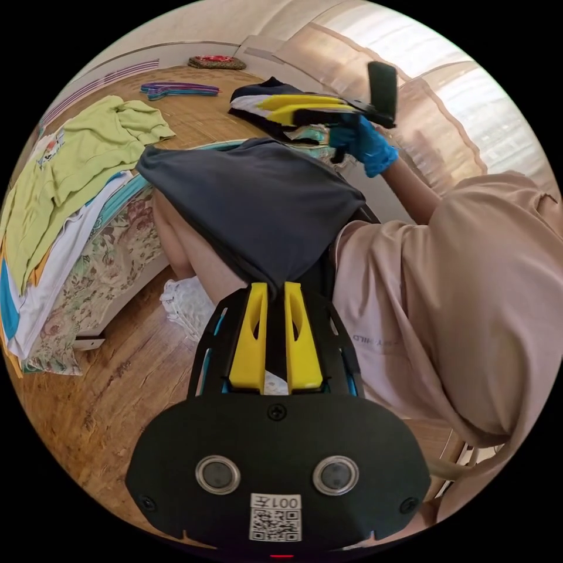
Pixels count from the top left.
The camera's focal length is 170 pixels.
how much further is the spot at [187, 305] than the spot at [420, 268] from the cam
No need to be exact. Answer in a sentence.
Depth difference is 6 inches.

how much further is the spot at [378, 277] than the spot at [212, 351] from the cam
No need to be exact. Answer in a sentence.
Depth difference is 4 inches.

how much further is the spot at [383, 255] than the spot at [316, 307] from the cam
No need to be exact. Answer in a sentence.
Depth difference is 3 inches.

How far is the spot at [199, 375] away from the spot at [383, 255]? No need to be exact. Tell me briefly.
Around 8 inches.

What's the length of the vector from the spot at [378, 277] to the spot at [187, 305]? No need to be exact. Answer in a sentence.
It comes to 13 inches.

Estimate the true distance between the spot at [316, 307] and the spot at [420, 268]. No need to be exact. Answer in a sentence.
It's about 6 inches.

